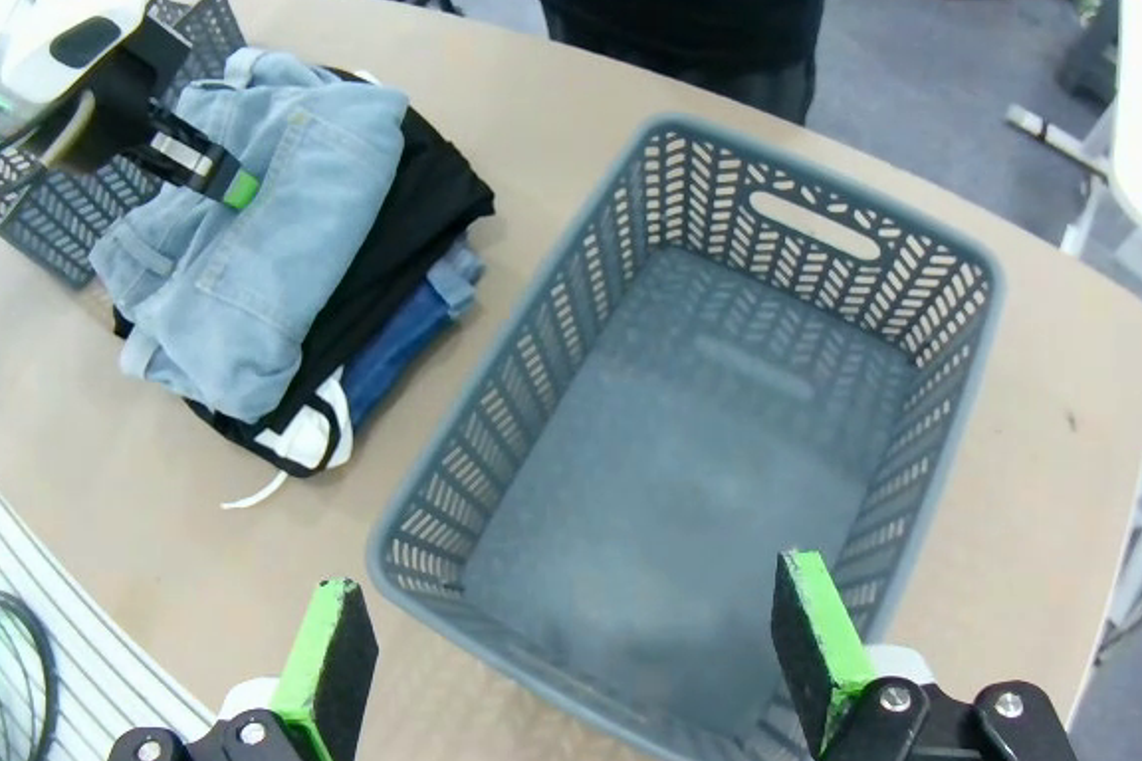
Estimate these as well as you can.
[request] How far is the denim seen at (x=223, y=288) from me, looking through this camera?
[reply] 0.388m
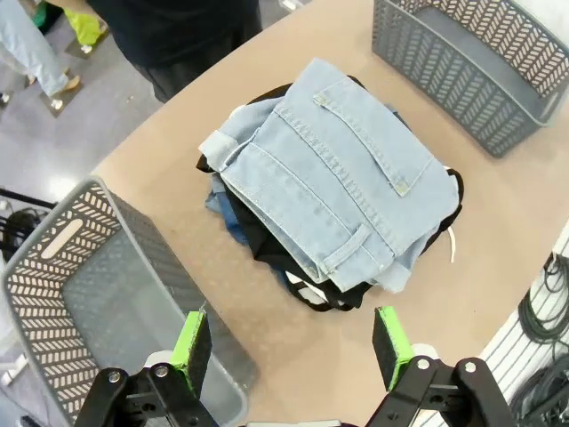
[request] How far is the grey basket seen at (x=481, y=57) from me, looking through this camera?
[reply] 0.451m
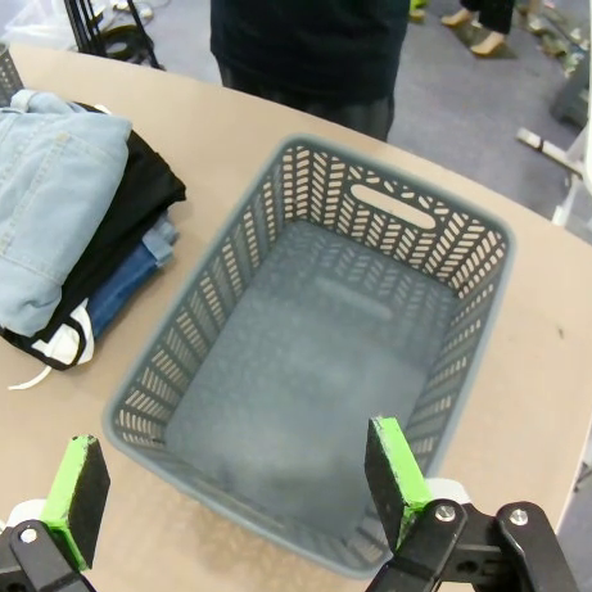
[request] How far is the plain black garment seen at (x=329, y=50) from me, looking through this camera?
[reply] 0.591m
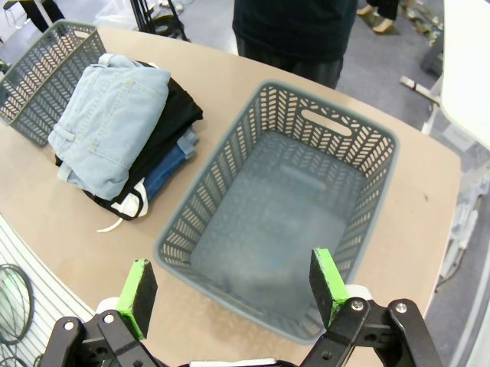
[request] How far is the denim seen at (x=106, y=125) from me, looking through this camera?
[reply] 0.390m
